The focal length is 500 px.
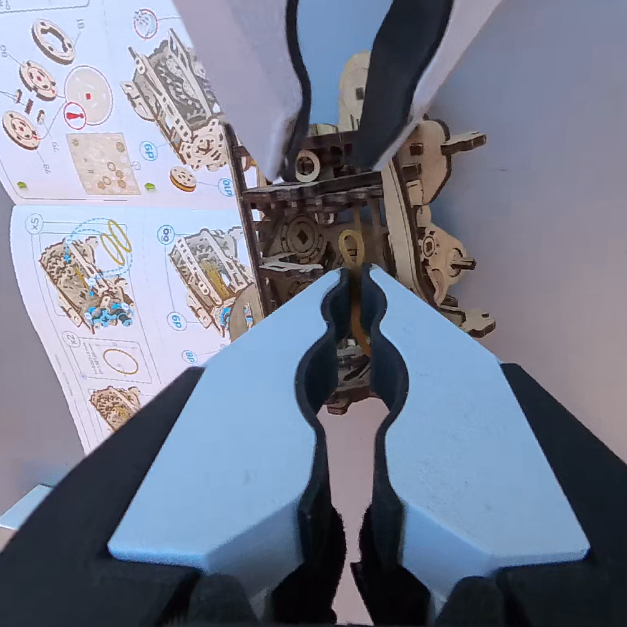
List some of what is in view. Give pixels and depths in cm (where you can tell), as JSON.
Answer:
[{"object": "yellow rubber band", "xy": [349, 245]}, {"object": "partly built wooden model", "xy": [435, 256], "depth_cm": 16.5}, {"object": "open instruction booklet", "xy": [72, 43], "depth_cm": 21.1}]

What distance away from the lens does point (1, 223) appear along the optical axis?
261mm

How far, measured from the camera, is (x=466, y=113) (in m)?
0.18

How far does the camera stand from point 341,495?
261 millimetres

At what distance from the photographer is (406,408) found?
0.09m

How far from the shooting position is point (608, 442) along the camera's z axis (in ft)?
0.67

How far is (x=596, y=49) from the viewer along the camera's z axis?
156 mm

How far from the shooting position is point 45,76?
22.0cm

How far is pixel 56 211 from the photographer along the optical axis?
0.25 meters
